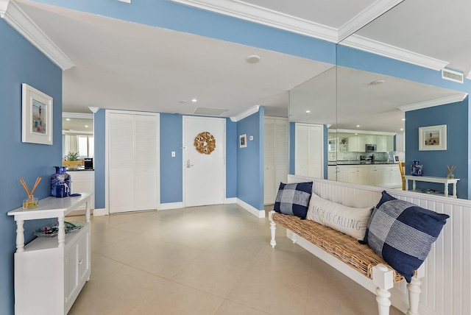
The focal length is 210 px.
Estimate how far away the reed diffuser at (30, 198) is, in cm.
148.6
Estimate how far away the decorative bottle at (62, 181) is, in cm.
189.0
